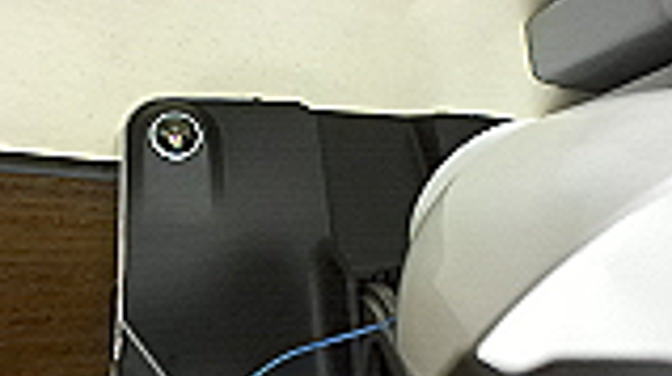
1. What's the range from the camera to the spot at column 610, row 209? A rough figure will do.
approximately 13 cm
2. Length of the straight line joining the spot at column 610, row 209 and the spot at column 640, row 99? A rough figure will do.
approximately 8 cm
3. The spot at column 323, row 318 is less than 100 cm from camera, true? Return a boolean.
true
